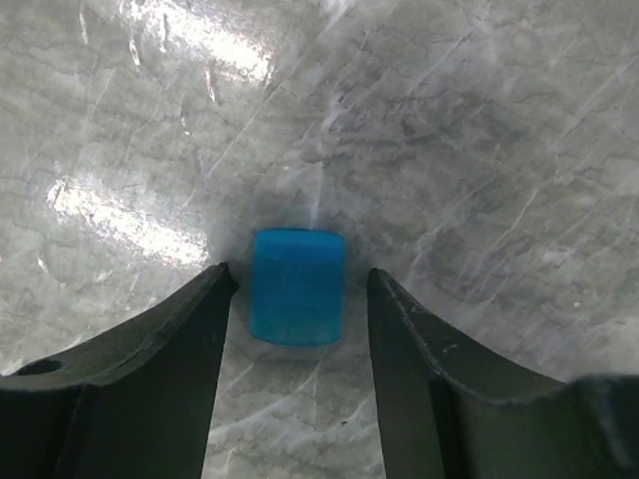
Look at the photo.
> how far away is the spot at pixel (465,143) from the camera in this shot
Answer in a sentence.
Its depth is about 14.2 centimetres.
> how far away is the spot at pixel (183,83) from the camera in this shot
Answer in a sentence.
Its depth is about 13.7 centimetres.
> how far away is the spot at pixel (454,469) from the camera in this shot
Answer in a sentence.
Its depth is about 6.0 centimetres.
